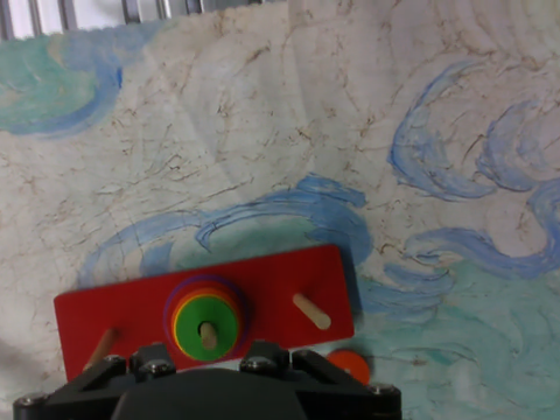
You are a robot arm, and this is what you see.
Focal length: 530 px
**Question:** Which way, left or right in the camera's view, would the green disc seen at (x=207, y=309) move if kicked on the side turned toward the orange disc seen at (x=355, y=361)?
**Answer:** left

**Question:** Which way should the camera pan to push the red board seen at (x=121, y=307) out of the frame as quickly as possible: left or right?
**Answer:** right

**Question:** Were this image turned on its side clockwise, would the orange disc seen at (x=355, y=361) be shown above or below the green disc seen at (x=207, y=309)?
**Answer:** below

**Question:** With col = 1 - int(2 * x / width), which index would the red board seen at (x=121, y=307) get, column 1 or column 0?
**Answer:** column 1

